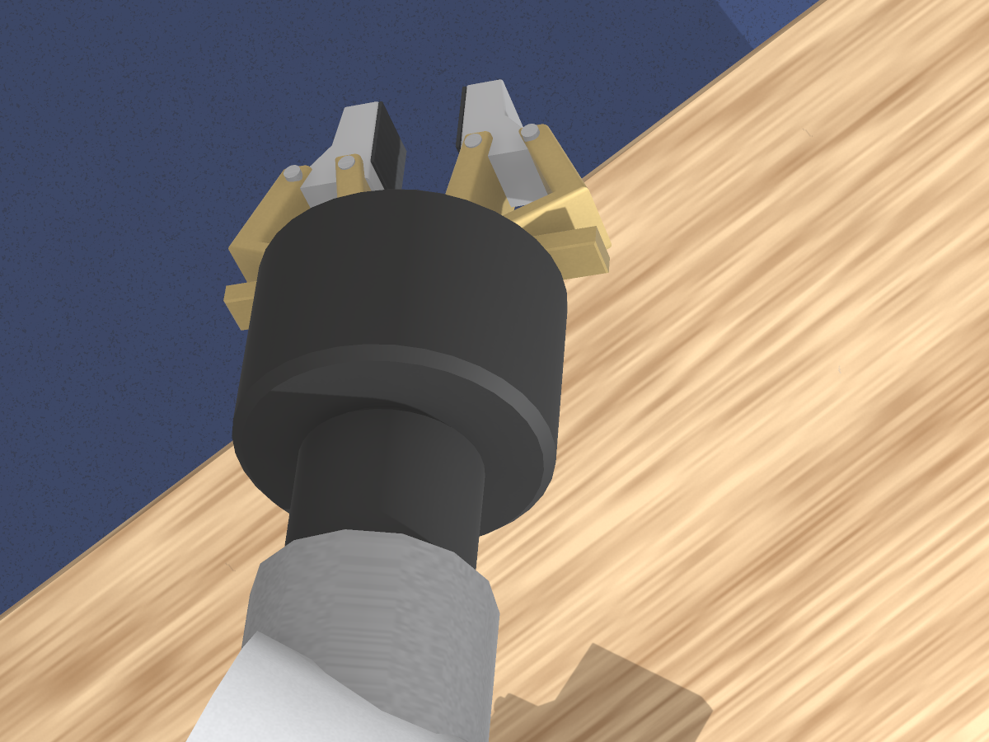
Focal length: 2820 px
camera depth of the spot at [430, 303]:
65 cm
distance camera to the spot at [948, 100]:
111 cm
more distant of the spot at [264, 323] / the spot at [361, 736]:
the spot at [264, 323]
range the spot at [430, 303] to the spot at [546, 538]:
46 cm
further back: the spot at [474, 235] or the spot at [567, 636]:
the spot at [567, 636]
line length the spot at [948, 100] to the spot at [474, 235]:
49 cm
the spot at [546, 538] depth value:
110 cm
